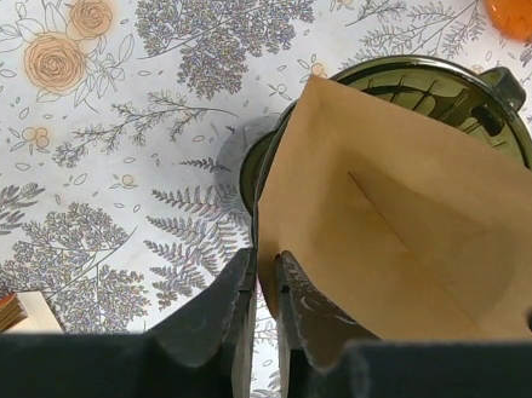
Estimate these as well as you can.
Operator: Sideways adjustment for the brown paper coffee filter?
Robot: Relative to the jaws, the side-to-side position of the brown paper coffee filter is 6.4 cm to the right.
